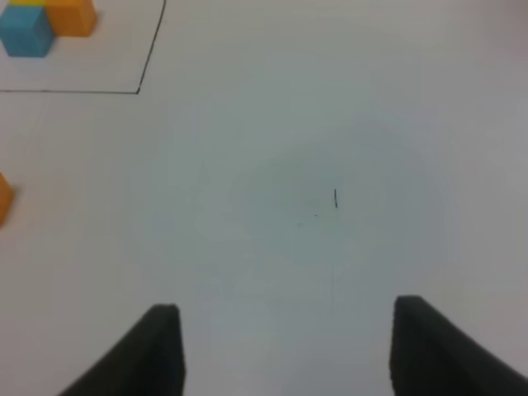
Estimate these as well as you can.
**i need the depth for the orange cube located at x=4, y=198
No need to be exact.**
around 430 mm

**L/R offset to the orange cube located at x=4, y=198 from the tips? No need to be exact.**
214 mm left

